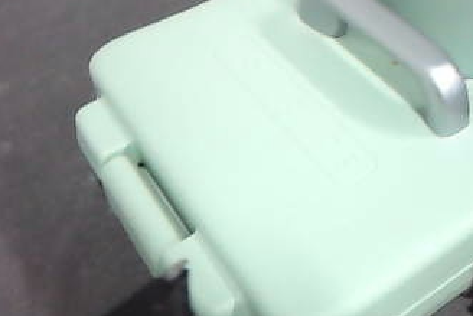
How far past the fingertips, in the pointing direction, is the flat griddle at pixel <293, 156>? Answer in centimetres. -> About 21.9 cm
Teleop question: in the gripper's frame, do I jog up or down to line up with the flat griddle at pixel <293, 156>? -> Down
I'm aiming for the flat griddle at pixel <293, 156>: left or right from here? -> Left
